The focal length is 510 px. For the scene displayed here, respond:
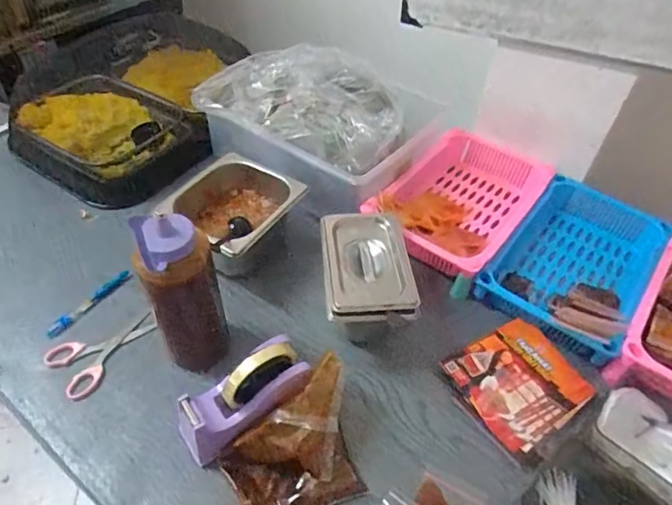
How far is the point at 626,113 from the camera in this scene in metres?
0.77

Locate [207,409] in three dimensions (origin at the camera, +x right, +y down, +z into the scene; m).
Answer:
(-0.144, 0.175, 0.571)

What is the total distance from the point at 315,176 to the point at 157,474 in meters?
0.46

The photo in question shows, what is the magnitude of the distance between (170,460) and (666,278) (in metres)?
0.68

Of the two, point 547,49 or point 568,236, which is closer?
point 547,49

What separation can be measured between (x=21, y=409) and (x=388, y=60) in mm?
779

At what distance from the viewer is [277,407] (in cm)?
57.1

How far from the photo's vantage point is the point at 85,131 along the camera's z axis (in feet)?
3.04

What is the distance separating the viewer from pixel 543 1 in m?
0.73

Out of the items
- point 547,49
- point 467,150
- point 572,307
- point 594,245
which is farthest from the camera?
point 467,150

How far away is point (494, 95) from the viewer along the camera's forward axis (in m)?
0.86

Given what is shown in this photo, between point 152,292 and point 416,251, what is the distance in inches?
15.52

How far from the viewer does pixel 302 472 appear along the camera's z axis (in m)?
0.57

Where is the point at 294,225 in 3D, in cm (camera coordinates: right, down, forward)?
(-6.5, -4.2, 79.0)

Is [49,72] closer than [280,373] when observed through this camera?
No

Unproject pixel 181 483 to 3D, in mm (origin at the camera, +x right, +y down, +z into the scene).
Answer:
(-174, 260, 574)

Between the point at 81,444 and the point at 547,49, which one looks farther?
the point at 547,49

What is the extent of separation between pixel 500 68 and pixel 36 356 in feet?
2.62

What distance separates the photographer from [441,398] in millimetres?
649

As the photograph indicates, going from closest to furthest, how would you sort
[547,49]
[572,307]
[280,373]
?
[280,373]
[572,307]
[547,49]

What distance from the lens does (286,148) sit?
2.626 ft

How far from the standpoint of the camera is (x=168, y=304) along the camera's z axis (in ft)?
2.40

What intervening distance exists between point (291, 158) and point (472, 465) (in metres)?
0.49
